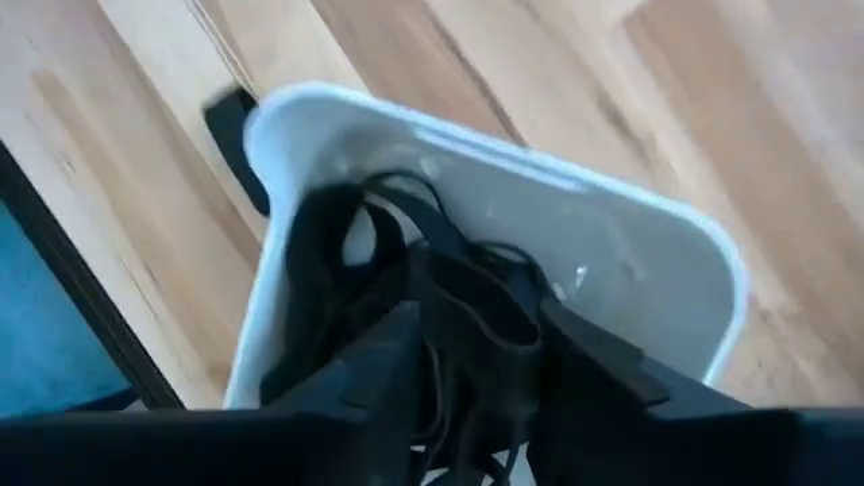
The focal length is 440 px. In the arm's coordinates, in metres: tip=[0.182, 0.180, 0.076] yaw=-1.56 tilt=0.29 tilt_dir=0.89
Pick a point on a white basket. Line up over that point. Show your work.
White basket: pixel (547, 213)
Where the gripper would land: (493, 289)
Gap right in the image ≈ 0.016 m
Gap up in the image ≈ 0.018 m
Image right, in the arm's axes = (cos(yaw), sin(yaw)) = (cos(-1.56), sin(-1.56)) = (0.011, -1.000)
Image up, in the arm's axes = (-sin(yaw), cos(yaw)) = (1.000, 0.011)
Move = gap right × image right + gap up × image up = 0.016 × (0.011, -1.000) + 0.018 × (1.000, 0.011) = (0.018, -0.016) m
New position = tip + move = (0.182, 0.180) + (0.018, -0.016) = (0.200, 0.164) m
Length of the move = √(0.018² + (-0.016)²) = 0.024 m
Lined up before moving (within 0.02 m)? 0.024 ≥ 0.02, so no
